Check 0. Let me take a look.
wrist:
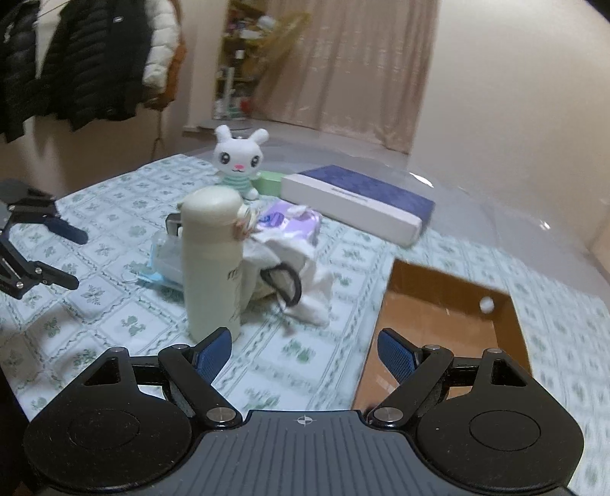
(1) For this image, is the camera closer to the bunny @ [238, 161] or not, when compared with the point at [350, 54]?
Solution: Yes.
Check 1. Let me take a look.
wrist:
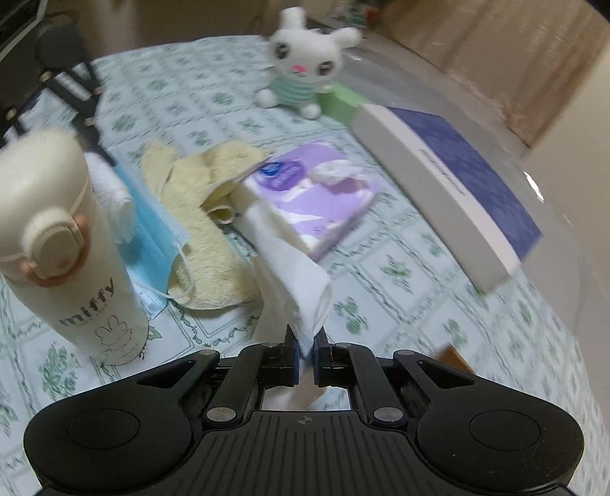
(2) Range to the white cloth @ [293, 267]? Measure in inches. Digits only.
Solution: 5.1
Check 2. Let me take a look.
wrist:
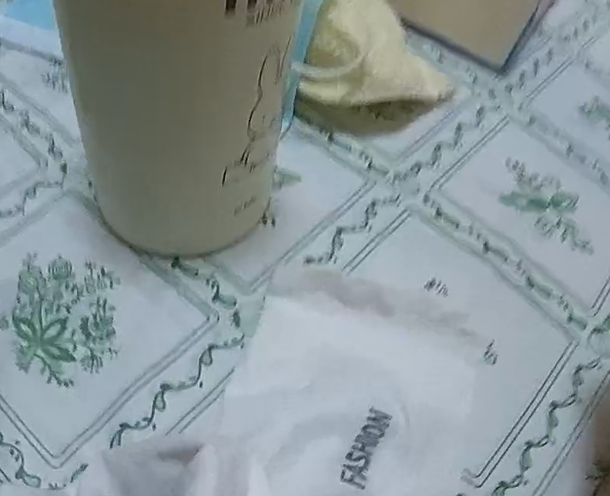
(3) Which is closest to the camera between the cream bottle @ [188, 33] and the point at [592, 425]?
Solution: cream bottle @ [188, 33]
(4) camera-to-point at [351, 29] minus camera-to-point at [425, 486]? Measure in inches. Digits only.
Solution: 2.3
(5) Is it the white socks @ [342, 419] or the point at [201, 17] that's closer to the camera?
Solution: point at [201, 17]
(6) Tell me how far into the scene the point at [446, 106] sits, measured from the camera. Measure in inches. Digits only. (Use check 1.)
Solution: 32.0
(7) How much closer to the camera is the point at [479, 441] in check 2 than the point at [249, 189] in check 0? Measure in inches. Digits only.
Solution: 20.4
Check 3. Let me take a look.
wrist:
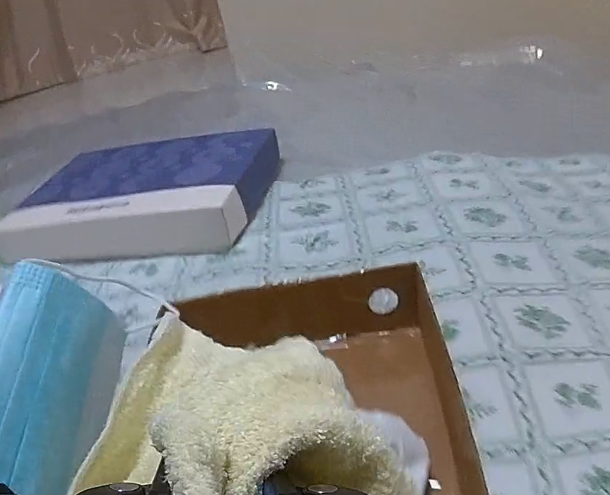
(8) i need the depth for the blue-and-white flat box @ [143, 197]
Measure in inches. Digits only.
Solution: 25.5
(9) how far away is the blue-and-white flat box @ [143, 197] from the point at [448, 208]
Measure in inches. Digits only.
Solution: 14.4
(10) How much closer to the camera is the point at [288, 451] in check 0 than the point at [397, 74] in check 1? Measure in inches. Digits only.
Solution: 30.9
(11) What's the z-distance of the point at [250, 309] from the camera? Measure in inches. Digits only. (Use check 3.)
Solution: 17.3
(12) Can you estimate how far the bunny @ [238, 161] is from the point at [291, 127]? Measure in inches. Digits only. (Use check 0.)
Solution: 63.3
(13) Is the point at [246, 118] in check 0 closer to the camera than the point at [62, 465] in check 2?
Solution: No.
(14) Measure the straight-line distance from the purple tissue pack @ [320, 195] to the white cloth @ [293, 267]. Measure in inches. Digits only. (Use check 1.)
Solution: 5.2
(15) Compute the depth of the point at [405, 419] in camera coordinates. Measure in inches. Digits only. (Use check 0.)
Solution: 2.1
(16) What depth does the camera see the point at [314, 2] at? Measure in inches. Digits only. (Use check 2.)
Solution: 8.3
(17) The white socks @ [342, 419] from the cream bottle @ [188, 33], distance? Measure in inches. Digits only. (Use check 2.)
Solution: 4.6
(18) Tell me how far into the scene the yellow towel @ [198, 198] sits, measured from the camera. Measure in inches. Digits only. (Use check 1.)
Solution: 9.0
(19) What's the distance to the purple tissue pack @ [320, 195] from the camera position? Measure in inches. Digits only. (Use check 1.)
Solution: 9.7
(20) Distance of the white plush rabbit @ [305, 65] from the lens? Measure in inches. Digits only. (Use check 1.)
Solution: 14.0
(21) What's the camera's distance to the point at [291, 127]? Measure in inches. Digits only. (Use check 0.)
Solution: 79.2
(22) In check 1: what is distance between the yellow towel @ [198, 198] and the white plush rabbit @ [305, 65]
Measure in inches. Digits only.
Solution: 11.4
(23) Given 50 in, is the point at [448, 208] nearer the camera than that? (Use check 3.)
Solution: Yes.
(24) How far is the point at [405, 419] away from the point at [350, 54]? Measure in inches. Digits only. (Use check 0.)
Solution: 91.4
